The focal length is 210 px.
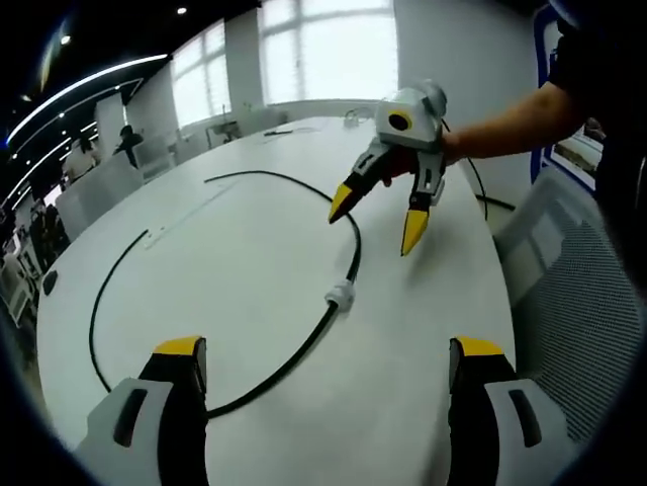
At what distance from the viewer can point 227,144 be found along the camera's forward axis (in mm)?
1026

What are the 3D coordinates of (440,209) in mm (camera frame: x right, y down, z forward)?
(214, -68, 362)

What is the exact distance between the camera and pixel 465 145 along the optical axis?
0.247m

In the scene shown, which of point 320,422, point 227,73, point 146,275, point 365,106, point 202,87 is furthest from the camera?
point 202,87

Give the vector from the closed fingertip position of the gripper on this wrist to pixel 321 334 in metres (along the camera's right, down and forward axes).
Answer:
(-0.008, 0.026, 0.073)

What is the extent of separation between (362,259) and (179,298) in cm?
24.3

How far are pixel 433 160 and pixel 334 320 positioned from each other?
0.213 metres

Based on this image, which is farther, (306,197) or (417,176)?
(306,197)

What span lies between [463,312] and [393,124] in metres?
0.223

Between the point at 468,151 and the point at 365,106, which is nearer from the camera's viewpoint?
the point at 468,151

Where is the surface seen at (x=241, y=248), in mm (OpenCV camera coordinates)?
(-125, 6, 293)

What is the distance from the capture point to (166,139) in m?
2.048

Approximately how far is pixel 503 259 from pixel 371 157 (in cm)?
27.1

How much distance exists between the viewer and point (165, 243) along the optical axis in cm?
31.3

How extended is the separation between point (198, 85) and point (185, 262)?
4.121 metres

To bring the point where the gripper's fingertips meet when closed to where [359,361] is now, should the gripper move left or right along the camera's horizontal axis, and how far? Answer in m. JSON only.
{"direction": "right", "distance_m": 0.025}

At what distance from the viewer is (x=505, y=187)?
1.723m

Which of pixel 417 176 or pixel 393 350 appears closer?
pixel 393 350

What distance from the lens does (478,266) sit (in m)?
0.242

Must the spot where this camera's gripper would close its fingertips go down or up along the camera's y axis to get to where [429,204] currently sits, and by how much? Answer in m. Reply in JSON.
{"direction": "up", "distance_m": 0.103}

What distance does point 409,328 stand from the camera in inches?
7.37

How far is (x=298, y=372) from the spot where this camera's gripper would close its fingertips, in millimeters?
73

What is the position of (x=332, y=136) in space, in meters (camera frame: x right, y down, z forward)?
(0.023, -0.512, 0.920)

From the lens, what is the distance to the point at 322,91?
2.030 m

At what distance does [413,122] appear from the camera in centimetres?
18.8

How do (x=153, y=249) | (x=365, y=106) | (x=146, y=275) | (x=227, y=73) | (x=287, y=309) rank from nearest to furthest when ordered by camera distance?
(x=287, y=309) → (x=146, y=275) → (x=153, y=249) → (x=365, y=106) → (x=227, y=73)

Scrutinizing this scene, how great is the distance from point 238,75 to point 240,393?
11.539 ft
